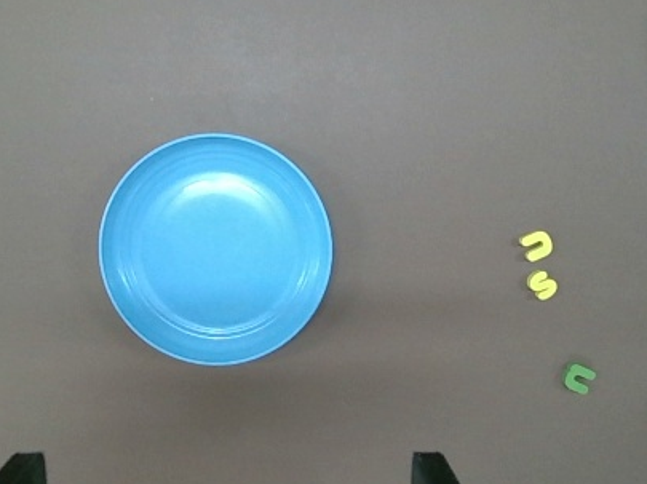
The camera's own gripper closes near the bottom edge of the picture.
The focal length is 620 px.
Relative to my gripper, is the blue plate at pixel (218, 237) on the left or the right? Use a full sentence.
With respect to the fingers, the blue plate is located on the left.
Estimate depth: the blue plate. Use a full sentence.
In this image, the depth of the blue plate is roughly 54.2 centimeters.
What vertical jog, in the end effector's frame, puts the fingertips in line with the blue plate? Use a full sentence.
Seen from the wrist camera, the blue plate sits off the gripper axis vertically, at 2.5 centimeters up.
